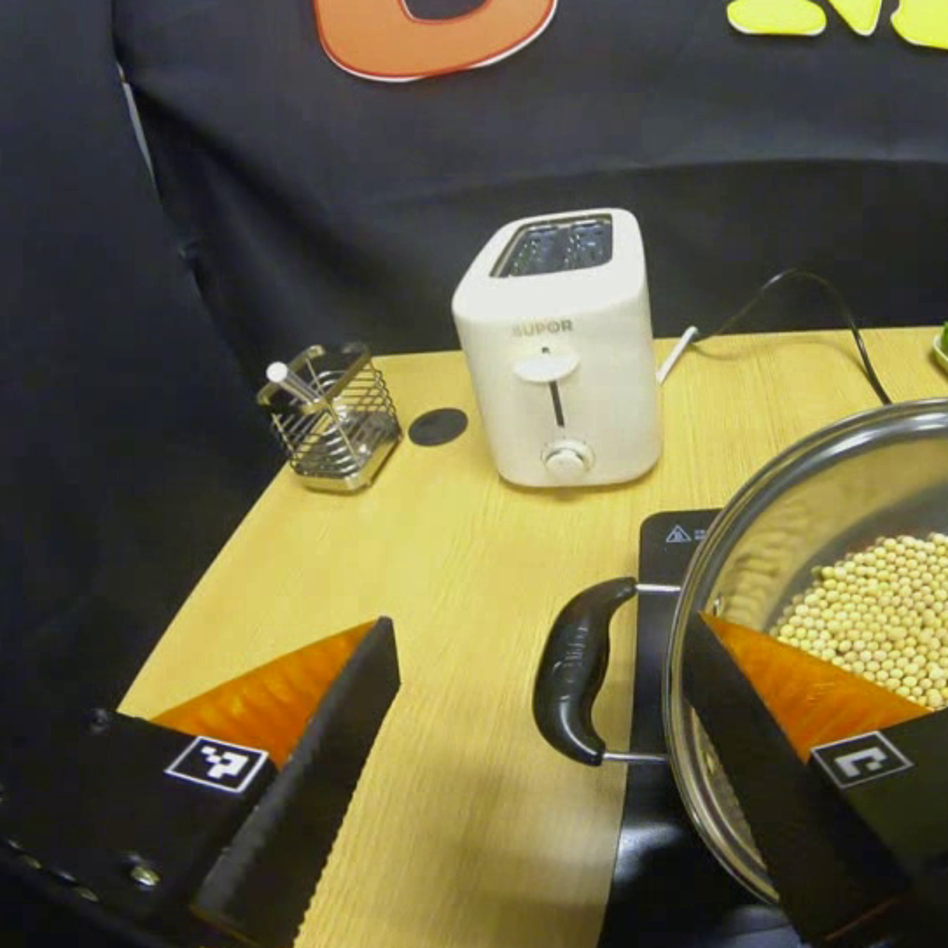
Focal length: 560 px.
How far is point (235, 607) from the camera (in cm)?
29.9
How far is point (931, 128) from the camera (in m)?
0.436
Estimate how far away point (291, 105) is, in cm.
48.8
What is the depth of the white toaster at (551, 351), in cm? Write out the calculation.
Actual size ≈ 10.8 cm
Endpoints: (466, 361), (652, 340)
Size in pixels = √((652 − 466)² + (361 − 340)²) = 187 px
Depth = focal length × actual size / size in pixels = 560 × 10.8 / 187 = 32.3 cm
